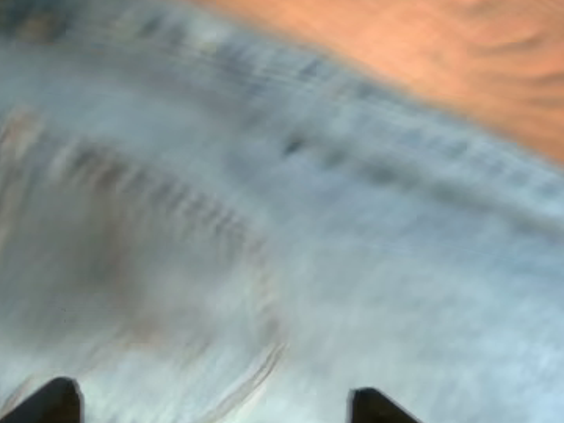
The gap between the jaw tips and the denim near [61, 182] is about 17.7 centimetres.
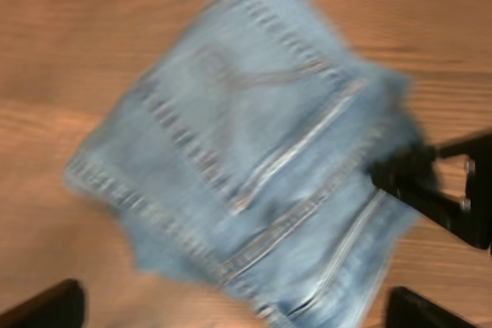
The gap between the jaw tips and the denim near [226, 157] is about 18.9 centimetres.
